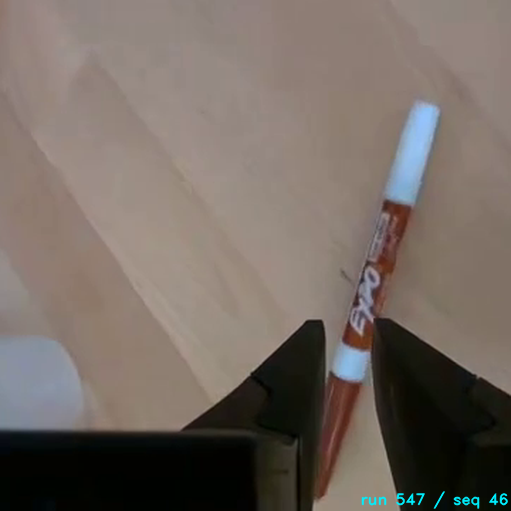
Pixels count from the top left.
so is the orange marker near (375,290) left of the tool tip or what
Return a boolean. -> False
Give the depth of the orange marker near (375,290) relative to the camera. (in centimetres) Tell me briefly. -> Maybe 14.2 centimeters.
